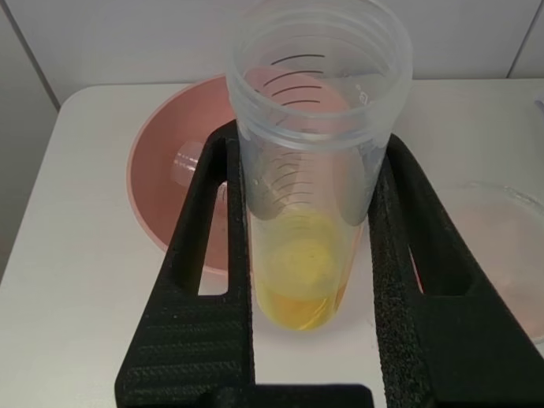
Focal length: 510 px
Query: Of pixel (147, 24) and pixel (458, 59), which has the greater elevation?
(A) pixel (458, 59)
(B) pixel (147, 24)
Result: (B)
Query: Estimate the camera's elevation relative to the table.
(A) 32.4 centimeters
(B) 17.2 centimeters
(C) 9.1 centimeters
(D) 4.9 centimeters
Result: (A)
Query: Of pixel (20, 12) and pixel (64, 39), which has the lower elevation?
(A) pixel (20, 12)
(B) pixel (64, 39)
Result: (B)
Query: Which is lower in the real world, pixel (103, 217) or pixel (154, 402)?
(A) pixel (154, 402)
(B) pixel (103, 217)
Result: (B)
